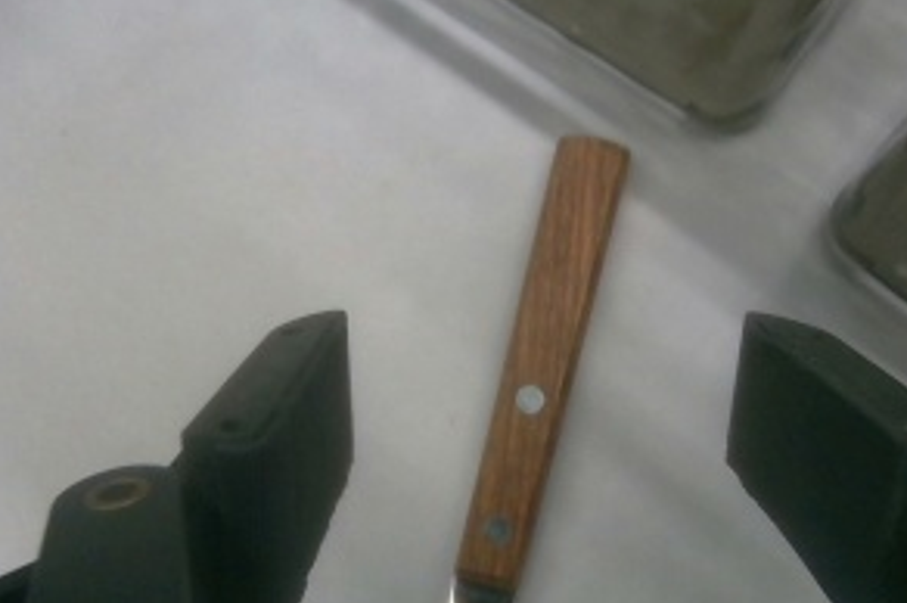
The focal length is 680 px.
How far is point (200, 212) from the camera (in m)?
0.172
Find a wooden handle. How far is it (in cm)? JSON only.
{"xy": [588, 172], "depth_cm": 14.9}
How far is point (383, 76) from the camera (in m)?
0.173
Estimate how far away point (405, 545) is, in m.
0.149
